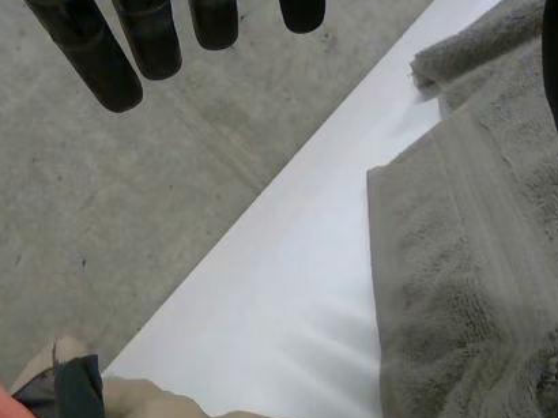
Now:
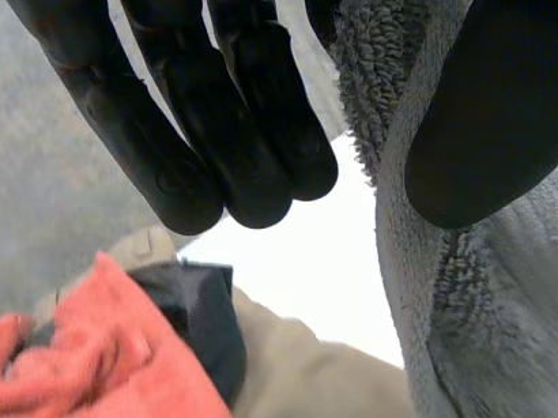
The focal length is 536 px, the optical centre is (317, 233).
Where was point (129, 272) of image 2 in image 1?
[14, 395]
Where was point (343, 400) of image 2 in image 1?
out of view
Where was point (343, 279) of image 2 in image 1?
[252, 339]
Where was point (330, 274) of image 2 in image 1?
[240, 337]
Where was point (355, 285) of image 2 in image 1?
[263, 341]
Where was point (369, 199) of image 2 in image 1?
[280, 246]
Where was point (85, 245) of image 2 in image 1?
[5, 379]
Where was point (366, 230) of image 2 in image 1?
[276, 279]
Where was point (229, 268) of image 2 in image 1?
[90, 358]
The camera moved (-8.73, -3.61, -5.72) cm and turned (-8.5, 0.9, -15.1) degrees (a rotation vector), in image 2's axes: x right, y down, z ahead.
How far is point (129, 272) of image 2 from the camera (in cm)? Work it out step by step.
In image 1: (14, 395)
Lens distortion: small
Corrected for the turn = (14, 395) rotated by (8.5, -0.9, 15.1) degrees = (-11, 230)
Disparity in x = -11 - 129 = -140 px
Pixels from centre = -11 - 317 = -328 px
Depth = (focal length * move right - pixels from centre * move ahead) / disparity = (536 * (-8.73) - (-328) * (-5.72)) / (-140) = (-4679.28 - 1876.16) / (-140) = -6555.44 / (-140) = 46.8 cm
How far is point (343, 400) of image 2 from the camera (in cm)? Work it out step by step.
In image 1: out of view, so can't triangulate
Depth ~ 31.9 cm
